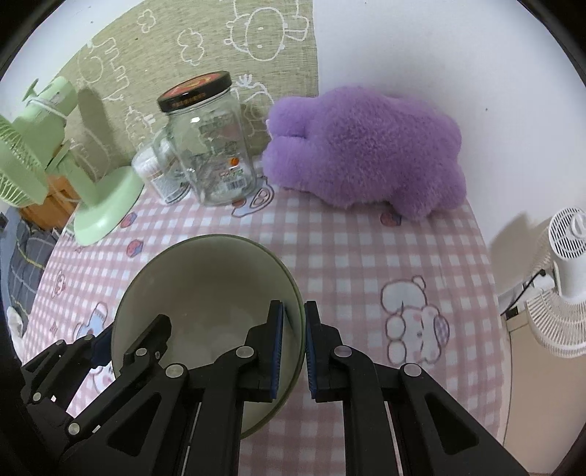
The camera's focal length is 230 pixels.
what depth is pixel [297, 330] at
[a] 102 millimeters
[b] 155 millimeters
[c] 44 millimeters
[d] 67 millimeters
a
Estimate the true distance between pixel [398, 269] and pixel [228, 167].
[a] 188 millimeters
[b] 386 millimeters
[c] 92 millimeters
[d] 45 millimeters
a
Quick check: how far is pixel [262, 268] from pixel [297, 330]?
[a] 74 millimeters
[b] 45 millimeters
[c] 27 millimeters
b
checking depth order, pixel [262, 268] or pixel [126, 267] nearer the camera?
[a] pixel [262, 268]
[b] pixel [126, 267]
a
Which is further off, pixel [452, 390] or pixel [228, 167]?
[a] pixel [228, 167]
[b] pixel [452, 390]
a
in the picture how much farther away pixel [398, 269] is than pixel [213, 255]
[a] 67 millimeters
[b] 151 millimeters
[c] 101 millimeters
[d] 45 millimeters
d
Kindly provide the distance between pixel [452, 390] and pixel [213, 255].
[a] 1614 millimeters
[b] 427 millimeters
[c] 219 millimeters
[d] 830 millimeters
c
